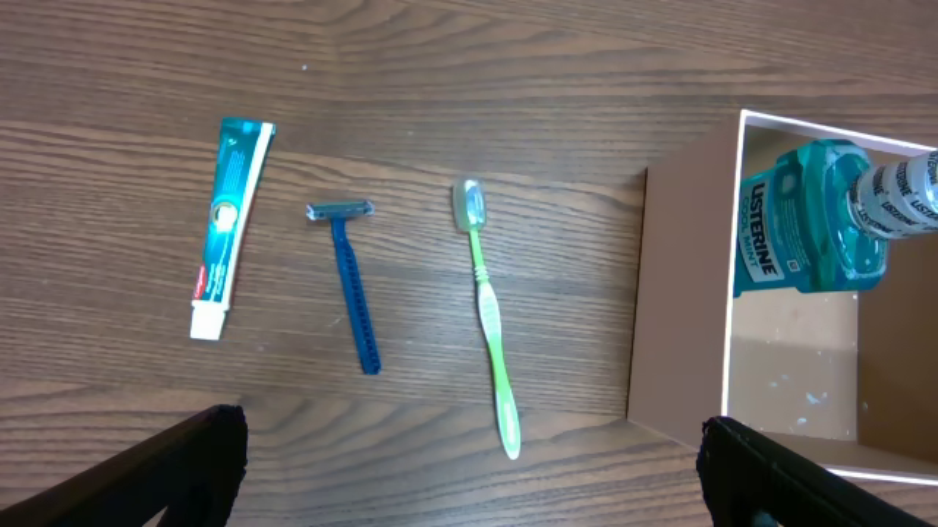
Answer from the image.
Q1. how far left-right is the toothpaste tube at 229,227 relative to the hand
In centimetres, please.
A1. left by 15 cm

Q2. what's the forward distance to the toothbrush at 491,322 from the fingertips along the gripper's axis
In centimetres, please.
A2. 20 cm

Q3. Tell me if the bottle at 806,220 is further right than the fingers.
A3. yes

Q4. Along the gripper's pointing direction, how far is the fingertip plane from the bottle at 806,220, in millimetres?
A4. 153 mm

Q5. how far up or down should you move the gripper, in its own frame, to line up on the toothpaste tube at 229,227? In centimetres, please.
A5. down by 4 cm

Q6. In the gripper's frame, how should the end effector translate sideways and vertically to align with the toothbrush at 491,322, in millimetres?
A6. right by 14 mm and down by 102 mm

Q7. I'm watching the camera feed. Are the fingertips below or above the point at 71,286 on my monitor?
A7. below

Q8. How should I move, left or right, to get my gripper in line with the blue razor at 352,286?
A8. left

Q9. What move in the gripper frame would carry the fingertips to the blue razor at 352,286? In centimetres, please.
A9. left by 8 cm, down by 8 cm and forward by 20 cm

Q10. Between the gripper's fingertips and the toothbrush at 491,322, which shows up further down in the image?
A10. the gripper's fingertips

